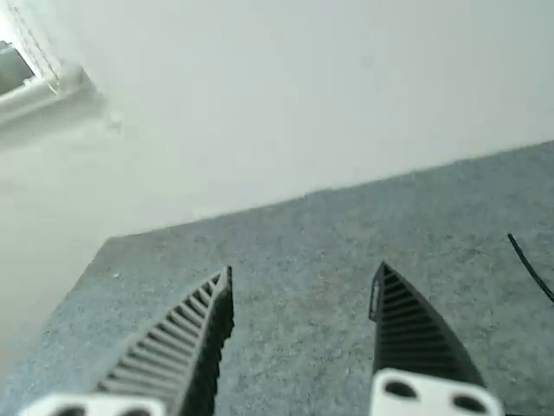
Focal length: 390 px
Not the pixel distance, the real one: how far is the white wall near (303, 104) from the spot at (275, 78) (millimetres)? 47 millimetres
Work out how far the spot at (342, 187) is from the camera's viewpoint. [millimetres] 555 millimetres
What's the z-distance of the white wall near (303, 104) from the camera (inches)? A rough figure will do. 20 inches
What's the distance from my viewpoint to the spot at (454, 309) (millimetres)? 334 millimetres
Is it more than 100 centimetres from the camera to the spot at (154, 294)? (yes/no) No
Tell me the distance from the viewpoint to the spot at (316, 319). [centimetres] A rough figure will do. 38 centimetres
